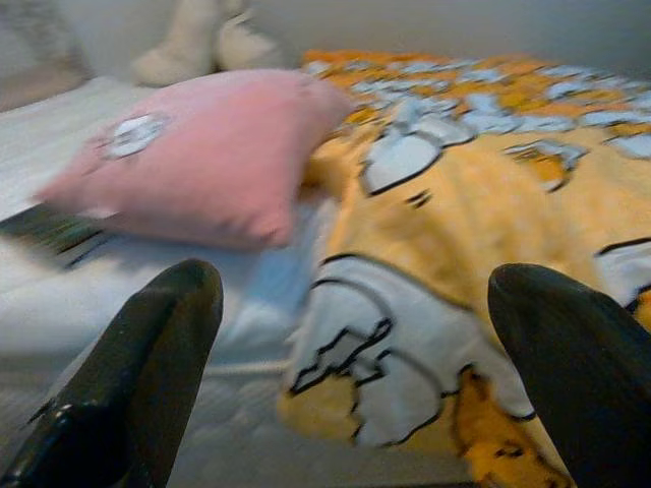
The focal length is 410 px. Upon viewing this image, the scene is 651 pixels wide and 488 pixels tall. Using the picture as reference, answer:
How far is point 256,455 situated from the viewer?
1.467 ft

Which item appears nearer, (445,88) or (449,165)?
(449,165)

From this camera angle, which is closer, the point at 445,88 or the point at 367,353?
the point at 367,353

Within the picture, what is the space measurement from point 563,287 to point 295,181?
35.4cm

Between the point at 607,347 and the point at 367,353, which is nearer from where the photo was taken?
the point at 607,347

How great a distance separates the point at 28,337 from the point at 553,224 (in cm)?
49.5

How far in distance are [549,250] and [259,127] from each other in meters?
0.297

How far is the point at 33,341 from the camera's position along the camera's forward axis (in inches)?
15.36

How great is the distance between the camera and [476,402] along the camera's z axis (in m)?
0.368

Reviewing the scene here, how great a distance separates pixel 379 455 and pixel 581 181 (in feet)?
1.229

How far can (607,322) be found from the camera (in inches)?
2.72

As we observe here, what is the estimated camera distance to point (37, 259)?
438mm

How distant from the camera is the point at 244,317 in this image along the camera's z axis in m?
0.394

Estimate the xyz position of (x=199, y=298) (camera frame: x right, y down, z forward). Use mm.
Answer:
(-26, 12, 87)

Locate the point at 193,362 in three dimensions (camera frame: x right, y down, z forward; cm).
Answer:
(-2.6, 2.4, 8.2)

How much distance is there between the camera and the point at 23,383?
40.2 centimetres

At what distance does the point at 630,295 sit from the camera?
1.142 ft
